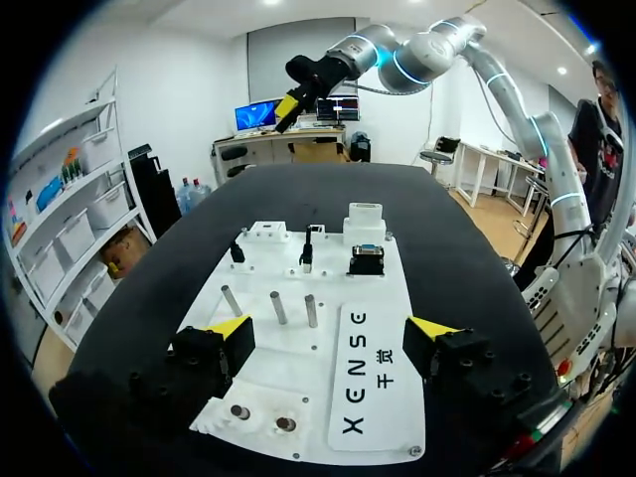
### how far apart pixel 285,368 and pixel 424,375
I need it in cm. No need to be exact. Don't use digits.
thirteen centimetres

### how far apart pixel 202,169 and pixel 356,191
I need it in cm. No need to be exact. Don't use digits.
two hundred thirty-seven centimetres

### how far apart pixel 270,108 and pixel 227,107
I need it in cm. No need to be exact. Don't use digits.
sixty-four centimetres

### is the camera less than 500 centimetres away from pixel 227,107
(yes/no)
yes

